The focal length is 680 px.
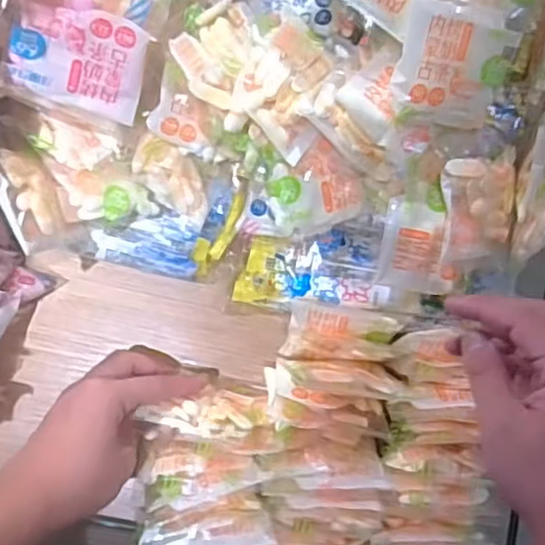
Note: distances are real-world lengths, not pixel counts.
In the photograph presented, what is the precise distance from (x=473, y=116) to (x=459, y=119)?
0.037 ft

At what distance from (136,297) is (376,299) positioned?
0.203m

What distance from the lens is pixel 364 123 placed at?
472 millimetres

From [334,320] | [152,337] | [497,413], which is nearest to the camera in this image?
[497,413]

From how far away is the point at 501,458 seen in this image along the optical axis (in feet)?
1.186

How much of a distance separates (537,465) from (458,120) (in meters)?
0.241

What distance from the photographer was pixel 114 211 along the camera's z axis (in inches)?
19.75

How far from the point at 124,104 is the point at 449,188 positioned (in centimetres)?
23.3

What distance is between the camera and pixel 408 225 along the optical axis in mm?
512

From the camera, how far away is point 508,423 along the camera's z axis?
0.362m

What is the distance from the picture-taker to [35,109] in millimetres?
481

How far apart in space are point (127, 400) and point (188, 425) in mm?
54

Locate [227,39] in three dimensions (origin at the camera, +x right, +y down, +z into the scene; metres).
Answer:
(-0.031, -0.158, 0.465)

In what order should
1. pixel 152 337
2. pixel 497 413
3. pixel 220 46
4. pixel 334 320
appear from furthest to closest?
pixel 152 337 → pixel 334 320 → pixel 220 46 → pixel 497 413

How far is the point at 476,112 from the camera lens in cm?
47.5

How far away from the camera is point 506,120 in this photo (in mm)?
536

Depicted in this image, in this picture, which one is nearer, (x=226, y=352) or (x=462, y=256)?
(x=462, y=256)

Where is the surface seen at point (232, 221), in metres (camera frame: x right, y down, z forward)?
(-0.031, -0.041, 0.543)

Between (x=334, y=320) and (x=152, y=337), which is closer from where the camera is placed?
(x=334, y=320)

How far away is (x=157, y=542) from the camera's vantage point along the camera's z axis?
18.52 inches

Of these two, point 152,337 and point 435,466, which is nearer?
point 435,466

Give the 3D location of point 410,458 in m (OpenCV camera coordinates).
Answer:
(0.104, 0.139, 0.504)
